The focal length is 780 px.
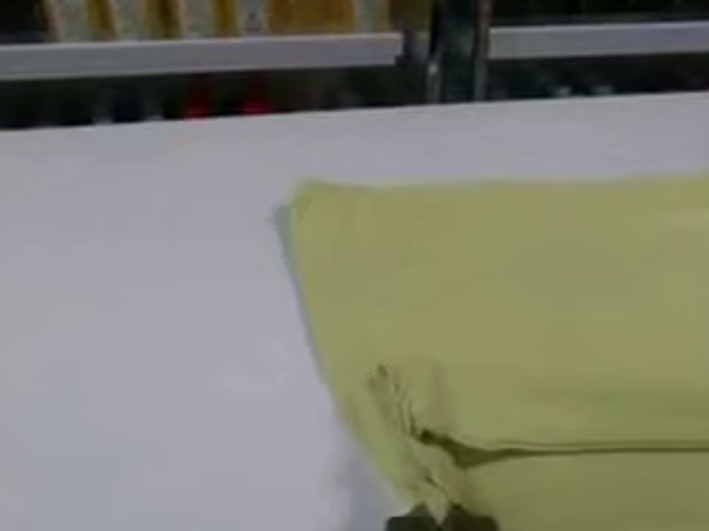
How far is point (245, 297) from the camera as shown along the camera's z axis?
349 millimetres

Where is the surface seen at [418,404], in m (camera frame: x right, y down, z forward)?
(0.024, 0.051, 0.284)

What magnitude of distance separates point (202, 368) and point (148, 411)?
0.030m

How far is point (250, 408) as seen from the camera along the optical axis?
11.14 inches

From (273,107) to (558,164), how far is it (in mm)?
791

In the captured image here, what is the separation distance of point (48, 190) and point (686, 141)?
1.300 ft

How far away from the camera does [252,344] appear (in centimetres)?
31.9

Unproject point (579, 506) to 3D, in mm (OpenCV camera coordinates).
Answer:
(73, 77, 242)

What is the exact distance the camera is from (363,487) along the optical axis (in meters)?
0.249

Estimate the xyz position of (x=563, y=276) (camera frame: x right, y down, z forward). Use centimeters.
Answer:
(9.9, 0.5, 36.8)

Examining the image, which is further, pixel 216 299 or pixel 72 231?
pixel 72 231

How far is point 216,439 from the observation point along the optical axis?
269 mm

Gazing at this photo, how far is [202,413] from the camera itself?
28.0cm

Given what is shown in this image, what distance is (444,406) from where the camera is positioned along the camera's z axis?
0.283 m

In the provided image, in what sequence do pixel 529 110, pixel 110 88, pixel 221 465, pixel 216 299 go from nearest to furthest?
pixel 221 465 → pixel 216 299 → pixel 529 110 → pixel 110 88

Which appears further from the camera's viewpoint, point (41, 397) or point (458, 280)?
point (458, 280)

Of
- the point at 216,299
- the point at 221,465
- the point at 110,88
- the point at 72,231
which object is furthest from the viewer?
the point at 110,88

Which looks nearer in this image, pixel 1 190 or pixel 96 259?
pixel 96 259

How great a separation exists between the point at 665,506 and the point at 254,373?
155mm

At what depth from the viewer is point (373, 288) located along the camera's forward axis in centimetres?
35.4

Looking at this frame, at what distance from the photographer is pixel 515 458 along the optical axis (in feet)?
0.856

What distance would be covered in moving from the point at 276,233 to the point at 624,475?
213 mm

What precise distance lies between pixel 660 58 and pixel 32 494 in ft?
4.443
